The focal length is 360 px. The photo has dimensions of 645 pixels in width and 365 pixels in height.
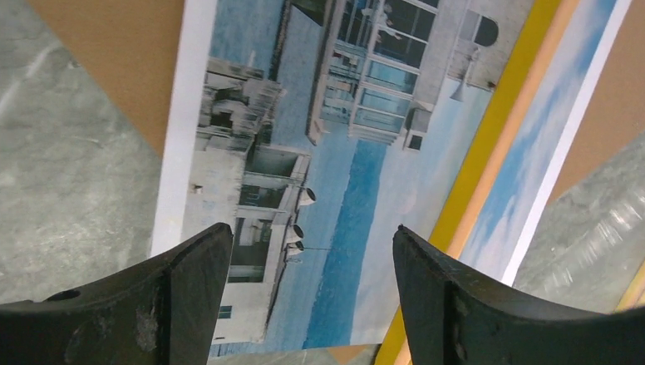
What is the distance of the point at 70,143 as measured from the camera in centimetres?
17.6

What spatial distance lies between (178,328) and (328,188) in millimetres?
146

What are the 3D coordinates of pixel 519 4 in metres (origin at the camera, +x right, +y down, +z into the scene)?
(0.129, -0.117, 0.234)

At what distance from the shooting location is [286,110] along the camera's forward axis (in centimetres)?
20.6

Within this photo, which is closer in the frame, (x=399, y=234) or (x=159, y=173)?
(x=399, y=234)

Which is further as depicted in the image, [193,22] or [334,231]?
[334,231]

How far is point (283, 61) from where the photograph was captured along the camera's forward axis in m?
0.197

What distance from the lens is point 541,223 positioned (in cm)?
31.9

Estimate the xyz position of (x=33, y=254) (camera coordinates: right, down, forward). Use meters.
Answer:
(-0.151, 0.038, 0.187)

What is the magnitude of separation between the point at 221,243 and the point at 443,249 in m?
0.180

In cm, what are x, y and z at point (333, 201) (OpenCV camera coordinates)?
(0.7, 1.3, 23.5)

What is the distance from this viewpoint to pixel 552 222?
32.4cm

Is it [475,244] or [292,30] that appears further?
[475,244]

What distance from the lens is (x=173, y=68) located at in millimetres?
180

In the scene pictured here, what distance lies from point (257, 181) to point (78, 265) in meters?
0.108

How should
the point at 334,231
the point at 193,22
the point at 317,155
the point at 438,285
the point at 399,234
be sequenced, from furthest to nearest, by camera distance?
the point at 334,231, the point at 317,155, the point at 193,22, the point at 399,234, the point at 438,285

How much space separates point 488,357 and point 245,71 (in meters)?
0.173

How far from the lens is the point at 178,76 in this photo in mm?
182

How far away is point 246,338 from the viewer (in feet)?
0.806

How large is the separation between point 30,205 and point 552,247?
0.400 meters

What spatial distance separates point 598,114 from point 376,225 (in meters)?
0.215

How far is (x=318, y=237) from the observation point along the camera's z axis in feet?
0.787

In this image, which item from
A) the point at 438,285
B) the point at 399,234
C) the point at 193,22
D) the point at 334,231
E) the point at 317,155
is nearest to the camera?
the point at 438,285
